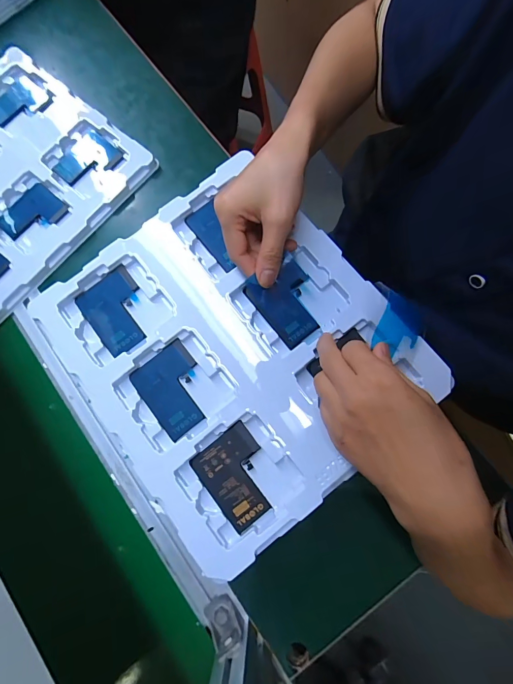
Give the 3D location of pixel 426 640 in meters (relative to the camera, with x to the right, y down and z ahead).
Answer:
(0.446, 0.780, 0.870)

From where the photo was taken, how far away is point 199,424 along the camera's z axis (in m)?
0.315

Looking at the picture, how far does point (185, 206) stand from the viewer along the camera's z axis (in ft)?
1.134

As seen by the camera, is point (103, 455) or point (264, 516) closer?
point (264, 516)

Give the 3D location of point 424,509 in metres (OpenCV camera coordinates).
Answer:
(0.099, 0.098, 0.195)

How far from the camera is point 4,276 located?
40.5cm

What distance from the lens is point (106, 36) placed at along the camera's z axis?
0.493m

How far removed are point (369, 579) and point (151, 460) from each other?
305 mm

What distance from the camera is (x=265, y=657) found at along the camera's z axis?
0.329 m

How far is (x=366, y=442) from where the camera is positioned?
21.9 centimetres

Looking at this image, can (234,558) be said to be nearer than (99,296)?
Yes

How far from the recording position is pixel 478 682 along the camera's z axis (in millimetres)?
815

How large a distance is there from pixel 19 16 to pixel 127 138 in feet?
0.894

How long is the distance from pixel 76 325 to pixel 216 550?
247 mm

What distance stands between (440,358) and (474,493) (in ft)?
0.470

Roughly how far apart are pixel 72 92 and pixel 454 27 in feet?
1.491

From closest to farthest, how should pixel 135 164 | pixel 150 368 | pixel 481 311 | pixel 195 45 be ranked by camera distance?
1. pixel 481 311
2. pixel 150 368
3. pixel 135 164
4. pixel 195 45

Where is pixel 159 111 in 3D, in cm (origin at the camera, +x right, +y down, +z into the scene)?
(-13.2, -31.3, 45.1)

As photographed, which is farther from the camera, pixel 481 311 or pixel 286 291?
pixel 286 291

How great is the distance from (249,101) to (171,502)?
1.199 m

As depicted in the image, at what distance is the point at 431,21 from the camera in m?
0.268

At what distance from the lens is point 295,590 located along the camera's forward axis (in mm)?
392

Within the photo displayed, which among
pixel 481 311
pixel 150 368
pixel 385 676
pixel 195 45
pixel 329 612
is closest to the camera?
pixel 481 311
